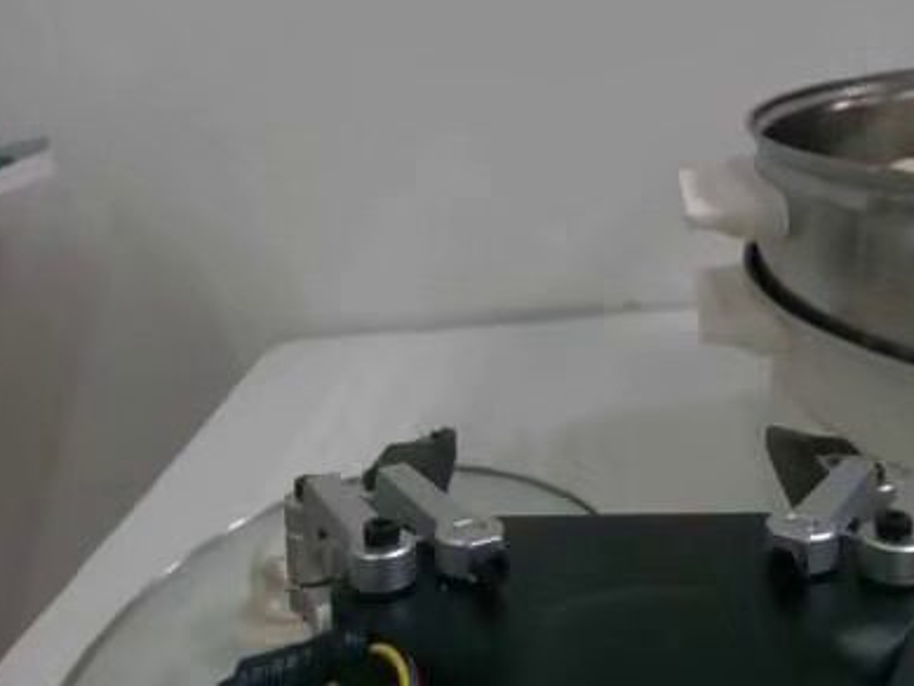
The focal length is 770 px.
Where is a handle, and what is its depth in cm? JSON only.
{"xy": [731, 200], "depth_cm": 34.7}
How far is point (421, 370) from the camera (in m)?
0.643
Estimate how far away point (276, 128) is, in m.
0.661
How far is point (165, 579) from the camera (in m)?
0.429
